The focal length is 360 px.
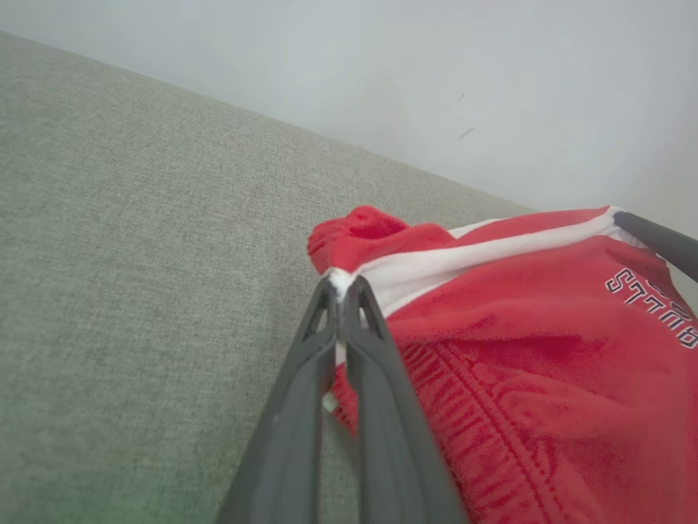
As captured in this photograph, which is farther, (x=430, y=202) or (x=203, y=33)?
(x=203, y=33)

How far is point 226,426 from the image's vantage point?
0.103m

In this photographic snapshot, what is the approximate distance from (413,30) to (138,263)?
1.216 ft

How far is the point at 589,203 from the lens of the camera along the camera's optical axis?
1.775 ft

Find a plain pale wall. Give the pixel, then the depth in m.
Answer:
(452, 73), 0.404 m

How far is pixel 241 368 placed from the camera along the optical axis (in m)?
0.117

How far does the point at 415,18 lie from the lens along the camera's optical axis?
36.5 cm

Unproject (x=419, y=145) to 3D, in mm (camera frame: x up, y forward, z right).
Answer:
(147, 457, 88)

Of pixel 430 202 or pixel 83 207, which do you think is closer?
pixel 83 207

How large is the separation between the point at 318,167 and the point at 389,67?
0.224 metres

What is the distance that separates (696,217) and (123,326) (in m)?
0.794

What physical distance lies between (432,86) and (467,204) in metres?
0.183

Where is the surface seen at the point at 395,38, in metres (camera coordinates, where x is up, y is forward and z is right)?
(0.232, 0.375, 0.048)

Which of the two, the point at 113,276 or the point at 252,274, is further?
the point at 252,274

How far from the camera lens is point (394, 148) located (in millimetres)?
458

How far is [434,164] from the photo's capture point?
478mm

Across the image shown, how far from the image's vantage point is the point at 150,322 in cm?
11.5

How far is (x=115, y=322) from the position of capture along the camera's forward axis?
110 millimetres
